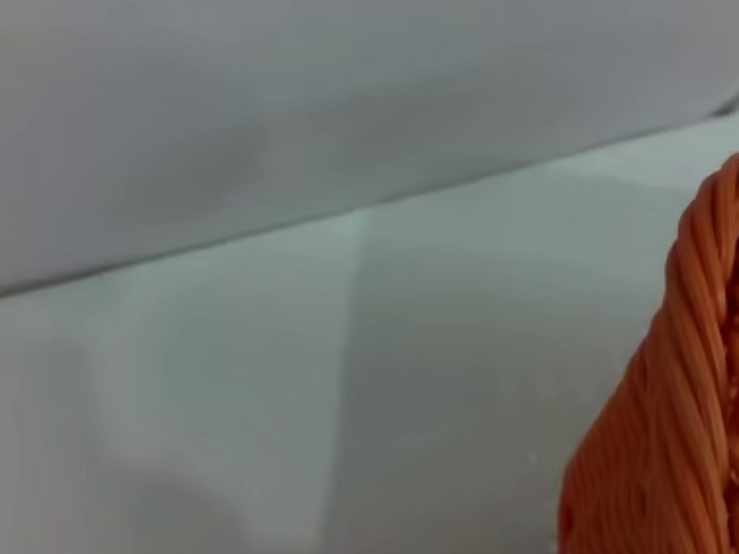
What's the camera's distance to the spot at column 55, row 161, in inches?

8.5 inches

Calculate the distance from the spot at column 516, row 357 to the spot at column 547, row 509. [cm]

3.8 centimetres

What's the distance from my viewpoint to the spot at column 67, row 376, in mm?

267 millimetres

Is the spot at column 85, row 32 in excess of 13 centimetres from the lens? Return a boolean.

true

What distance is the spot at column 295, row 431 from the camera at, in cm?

27.7 centimetres

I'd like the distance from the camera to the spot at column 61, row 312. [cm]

27.2 centimetres

